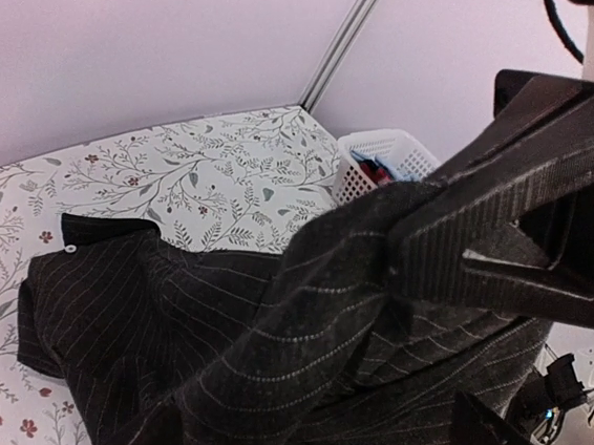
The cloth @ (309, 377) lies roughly 24 millimeters from the fingertips.
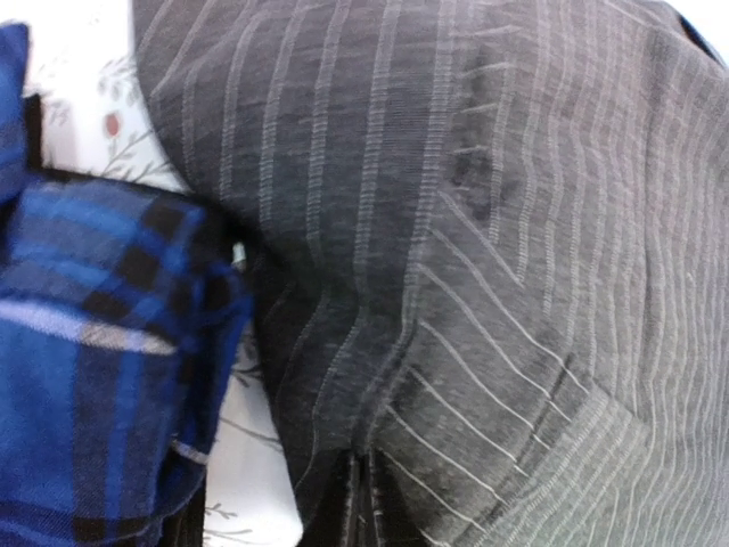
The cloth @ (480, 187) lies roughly 86 millimeters from the fingertips.
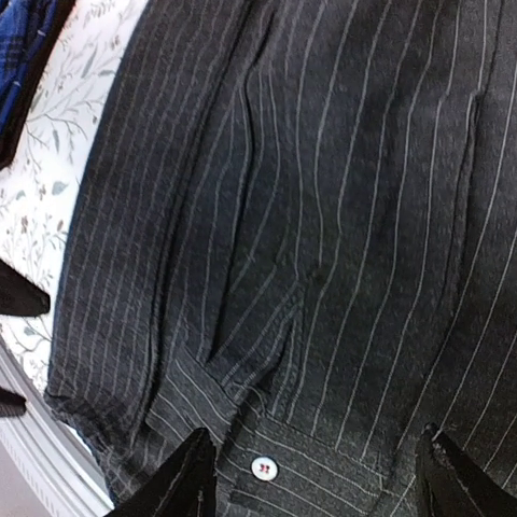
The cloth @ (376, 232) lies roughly 77 millimeters from the fingertips.
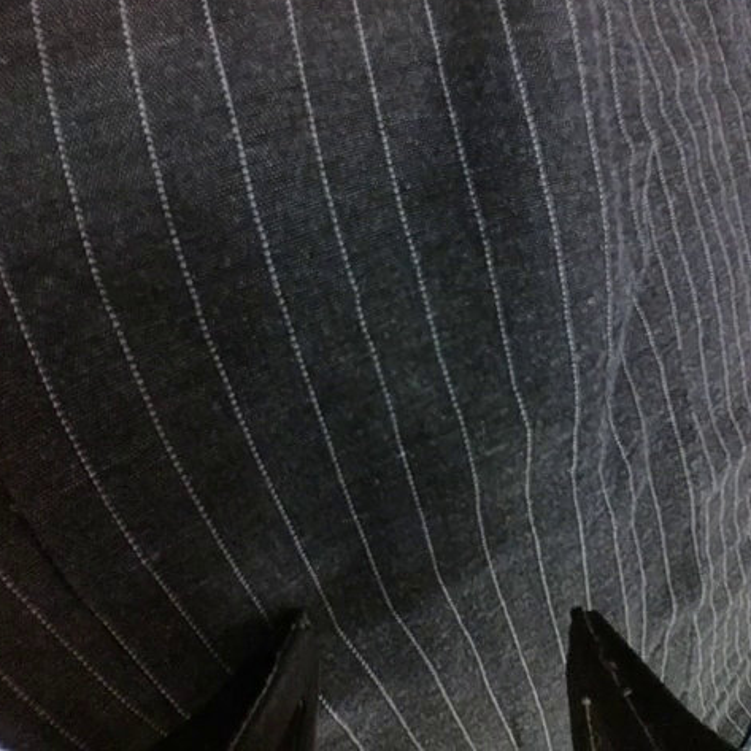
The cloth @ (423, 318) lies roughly 60 millimeters from the fingertips.
